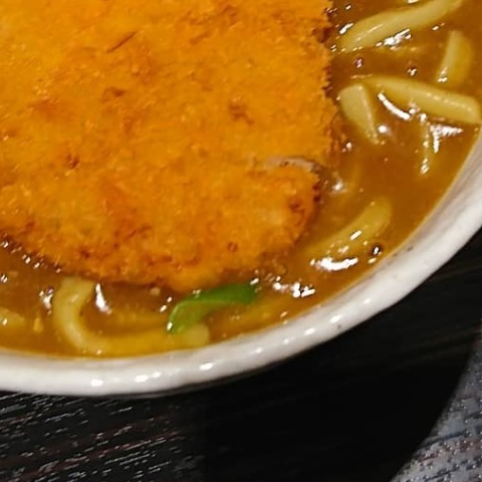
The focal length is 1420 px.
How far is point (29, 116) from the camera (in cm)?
34.7
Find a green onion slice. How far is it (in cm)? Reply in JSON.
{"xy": [209, 304], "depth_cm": 33.0}
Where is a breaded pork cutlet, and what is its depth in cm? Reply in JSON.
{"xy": [133, 34], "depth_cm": 35.6}
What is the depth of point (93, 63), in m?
0.351
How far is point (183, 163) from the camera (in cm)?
34.1
